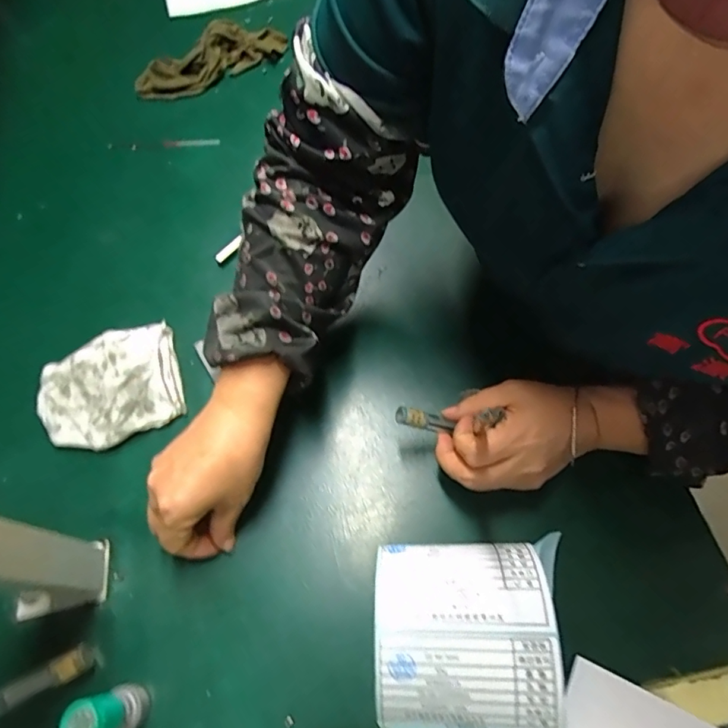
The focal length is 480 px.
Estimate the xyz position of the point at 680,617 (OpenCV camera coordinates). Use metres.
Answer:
(0.211, 0.170, 0.319)

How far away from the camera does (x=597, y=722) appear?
0.949 feet

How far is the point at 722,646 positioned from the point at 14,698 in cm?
45.7

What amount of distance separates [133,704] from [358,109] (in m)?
0.381

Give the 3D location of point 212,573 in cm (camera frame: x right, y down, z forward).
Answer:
(-10.9, 15.1, 34.4)

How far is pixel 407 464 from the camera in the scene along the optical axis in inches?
14.94

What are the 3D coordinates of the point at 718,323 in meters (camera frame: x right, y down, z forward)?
(0.167, -0.019, 0.225)

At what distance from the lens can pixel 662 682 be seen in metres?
0.304

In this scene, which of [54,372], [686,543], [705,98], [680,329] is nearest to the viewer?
[705,98]

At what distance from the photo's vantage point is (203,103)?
616 millimetres

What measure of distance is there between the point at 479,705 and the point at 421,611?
5.4cm

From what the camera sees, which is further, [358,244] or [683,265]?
[358,244]

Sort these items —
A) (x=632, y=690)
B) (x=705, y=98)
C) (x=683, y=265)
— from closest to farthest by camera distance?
1. (x=705, y=98)
2. (x=683, y=265)
3. (x=632, y=690)

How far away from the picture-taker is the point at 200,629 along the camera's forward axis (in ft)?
1.079

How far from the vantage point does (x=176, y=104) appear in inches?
23.67

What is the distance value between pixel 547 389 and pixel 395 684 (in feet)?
0.691

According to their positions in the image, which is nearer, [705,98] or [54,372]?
[705,98]

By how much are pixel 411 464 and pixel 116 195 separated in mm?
464

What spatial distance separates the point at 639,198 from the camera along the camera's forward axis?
0.719 ft

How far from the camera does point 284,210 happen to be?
1.023 feet

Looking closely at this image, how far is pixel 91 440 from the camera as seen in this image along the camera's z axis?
387mm

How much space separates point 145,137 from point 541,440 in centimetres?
56.9

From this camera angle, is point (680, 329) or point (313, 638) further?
point (313, 638)
